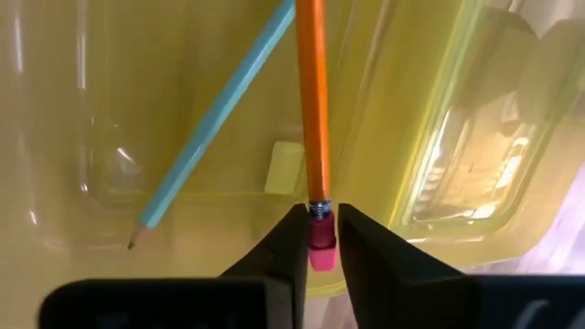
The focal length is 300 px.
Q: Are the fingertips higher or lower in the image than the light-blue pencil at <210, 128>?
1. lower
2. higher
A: 1
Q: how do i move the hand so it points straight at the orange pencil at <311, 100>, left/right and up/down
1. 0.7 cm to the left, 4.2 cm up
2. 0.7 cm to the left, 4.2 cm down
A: 1
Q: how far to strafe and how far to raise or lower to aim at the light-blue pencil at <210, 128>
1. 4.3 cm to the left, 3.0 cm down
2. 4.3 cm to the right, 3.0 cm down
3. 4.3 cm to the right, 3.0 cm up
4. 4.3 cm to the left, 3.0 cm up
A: 4
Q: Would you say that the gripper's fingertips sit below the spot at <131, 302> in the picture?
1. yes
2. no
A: 2
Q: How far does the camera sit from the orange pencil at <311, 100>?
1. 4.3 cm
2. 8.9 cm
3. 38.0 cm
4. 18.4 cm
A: 2
